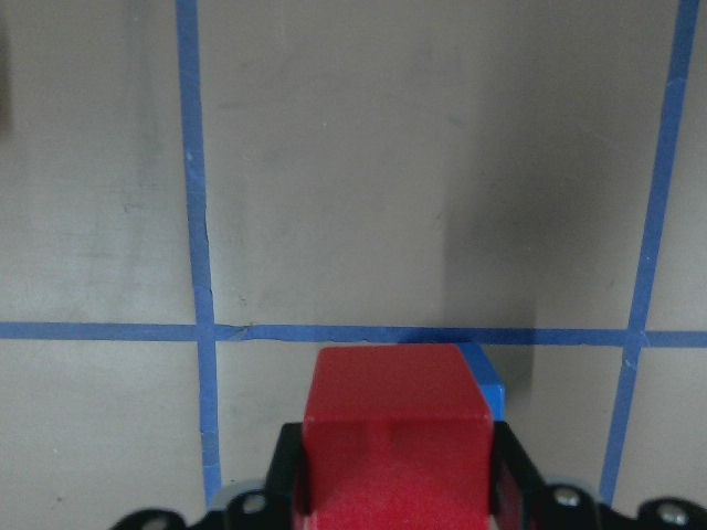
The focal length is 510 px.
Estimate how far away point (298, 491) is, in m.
0.13
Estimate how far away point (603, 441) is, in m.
0.30
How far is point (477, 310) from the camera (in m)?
0.28
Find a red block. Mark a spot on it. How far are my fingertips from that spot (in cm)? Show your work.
Where the fingertips would meet: pixel (393, 449), depth ≈ 16.0 cm
Red block: pixel (399, 433), depth ≈ 13.1 cm
Ahead = object depth - fingertip depth = 13.1 - 16.0 = -2.9 cm
Right of the fingertips ≈ -0.1 cm
Down from the fingertips ≈ -1.5 cm
Distance = √(ahead² + right² + down²) = √((-2.9)² + (-0.1)² + (-1.5)²) = 3.3 cm
